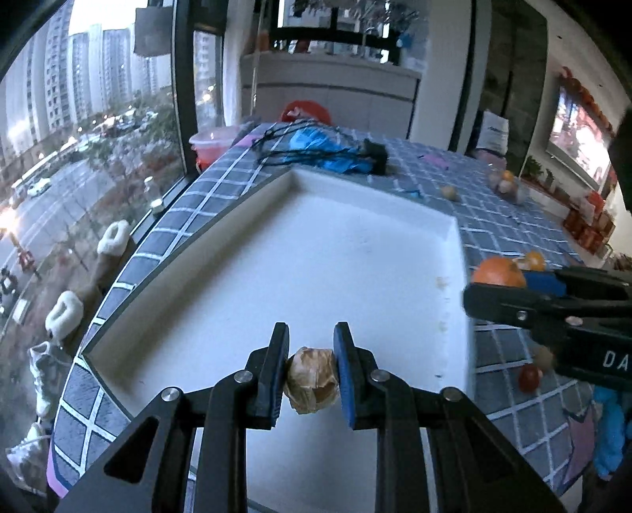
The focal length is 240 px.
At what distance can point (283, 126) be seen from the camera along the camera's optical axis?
53.7 centimetres

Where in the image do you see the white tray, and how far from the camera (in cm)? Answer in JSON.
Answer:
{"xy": [245, 253], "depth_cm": 20.8}

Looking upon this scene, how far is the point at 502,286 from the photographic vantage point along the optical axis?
9.0cm

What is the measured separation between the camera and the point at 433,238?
24.7 centimetres

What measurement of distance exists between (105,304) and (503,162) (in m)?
2.14

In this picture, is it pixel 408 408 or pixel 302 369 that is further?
pixel 302 369

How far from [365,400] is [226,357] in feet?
0.33

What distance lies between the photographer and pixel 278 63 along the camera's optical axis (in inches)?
42.97

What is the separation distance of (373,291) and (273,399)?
134mm

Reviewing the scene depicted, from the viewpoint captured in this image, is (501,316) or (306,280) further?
(306,280)

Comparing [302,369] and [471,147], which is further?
[471,147]

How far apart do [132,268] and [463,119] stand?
5.978ft

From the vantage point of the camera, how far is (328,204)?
0.28 m

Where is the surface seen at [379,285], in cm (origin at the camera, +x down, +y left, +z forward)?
(1.3, -5.6, 19.1)

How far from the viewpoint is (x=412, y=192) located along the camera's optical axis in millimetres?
330

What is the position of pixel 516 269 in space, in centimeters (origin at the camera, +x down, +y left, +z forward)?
(0.0, -11.0, 9.6)

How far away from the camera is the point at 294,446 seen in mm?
105

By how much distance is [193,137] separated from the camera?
0.97 m
